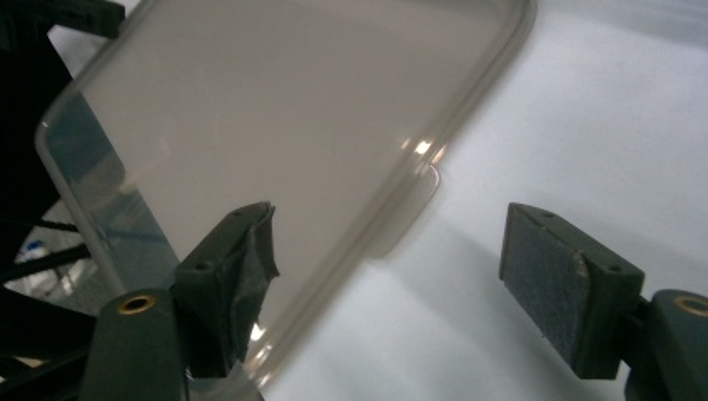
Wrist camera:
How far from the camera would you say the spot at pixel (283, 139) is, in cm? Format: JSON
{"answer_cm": 18.5}

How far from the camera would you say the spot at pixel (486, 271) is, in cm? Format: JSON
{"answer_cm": 12.4}

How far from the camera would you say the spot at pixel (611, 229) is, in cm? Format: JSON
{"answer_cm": 11.4}

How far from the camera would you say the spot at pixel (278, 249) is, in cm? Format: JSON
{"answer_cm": 16.1}

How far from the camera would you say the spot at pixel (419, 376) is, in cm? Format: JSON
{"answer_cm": 12.0}

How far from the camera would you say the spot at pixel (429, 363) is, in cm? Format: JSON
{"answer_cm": 12.0}

